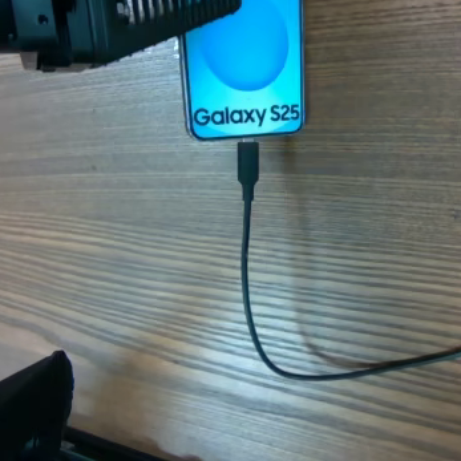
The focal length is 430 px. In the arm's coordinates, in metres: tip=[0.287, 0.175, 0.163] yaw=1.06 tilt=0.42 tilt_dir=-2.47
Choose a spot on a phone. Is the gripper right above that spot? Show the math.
Phone: pixel (241, 51)
Spot straight below the gripper: (395, 206)
Offset right in the image ≈ -0.088 m
Offset up in the image ≈ 0.085 m
Image right, in the arm's axes = (cos(yaw), sin(yaw)) = (cos(1.06), sin(1.06)) = (0.489, 0.872)
Image up, in the arm's axes = (-sin(yaw), cos(yaw)) = (-0.872, 0.489)
Move = offset right × image right + offset up × image up = -0.088 × (0.489, 0.872) + 0.085 × (-0.872, 0.489) = (-0.117, -0.035) m
Goal = tip + move = (0.287, 0.175) + (-0.117, -0.035) = (0.170, 0.140) m
Length of the move = √((-0.117)² + (-0.035)²) = 0.122 m
Lined up (within 0.02 m)? 0.122 ≥ 0.02, so no
